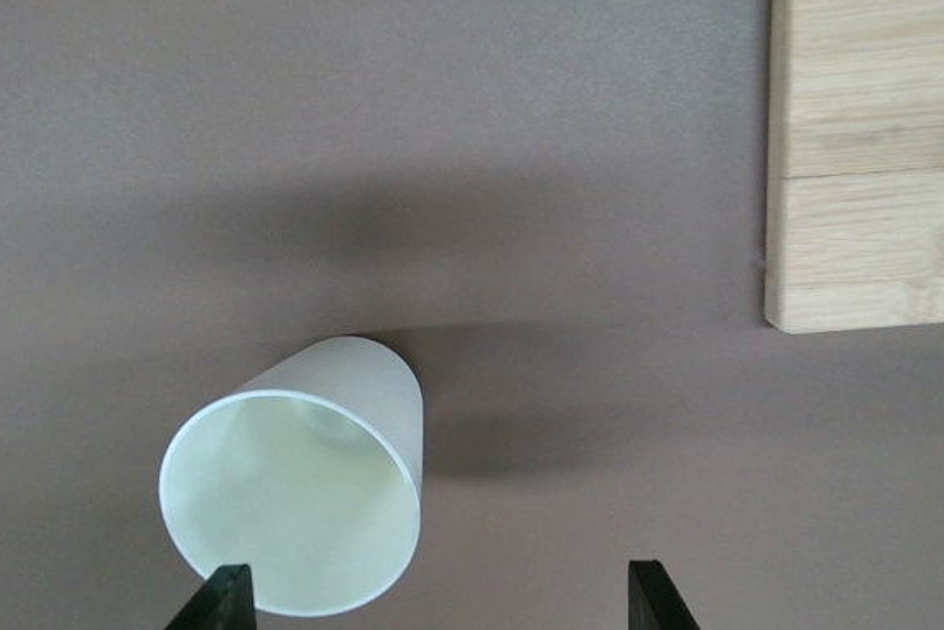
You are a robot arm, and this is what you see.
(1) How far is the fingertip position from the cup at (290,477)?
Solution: Approximately 9.7 centimeters.
